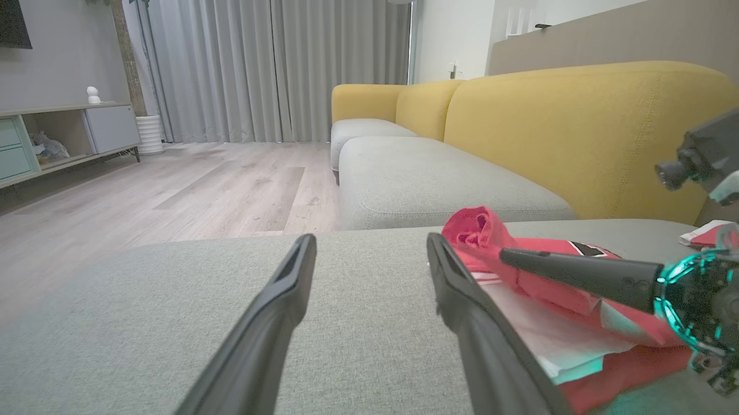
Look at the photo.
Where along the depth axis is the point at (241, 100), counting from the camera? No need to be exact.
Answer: 128 in
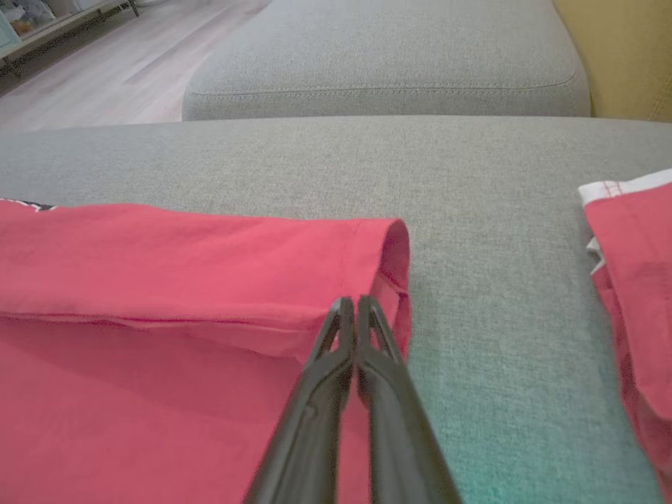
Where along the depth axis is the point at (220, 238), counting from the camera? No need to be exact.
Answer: 7 in
